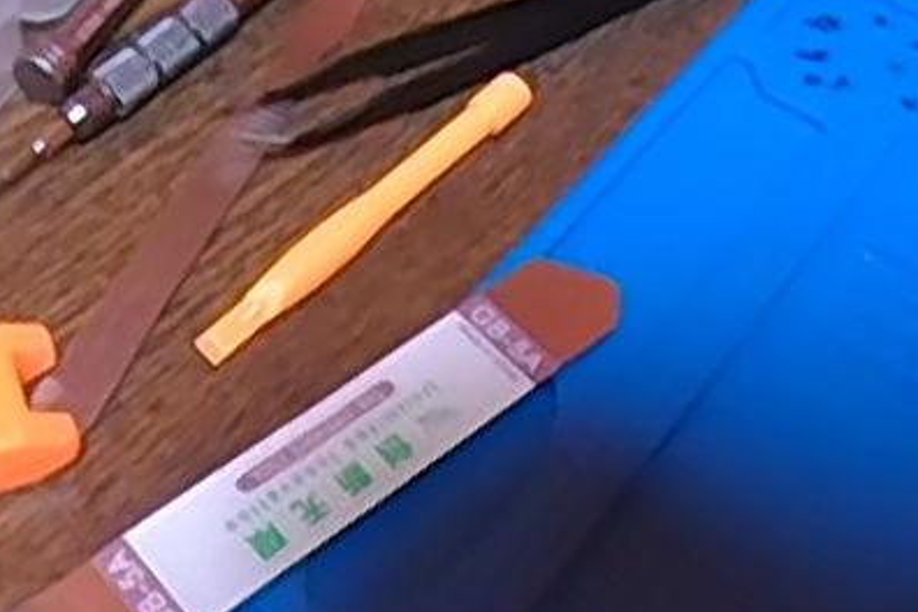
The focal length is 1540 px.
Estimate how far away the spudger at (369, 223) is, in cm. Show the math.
Endpoints: (200, 355), (526, 82)
True size ~ 7.7 cm
Size in the image = sqrt((526 - 200)**2 + (355 - 82)**2) = 425 px
Depth = focal length * true size / size in the image = 1540 * 7.7 / 425 = 27.9 cm
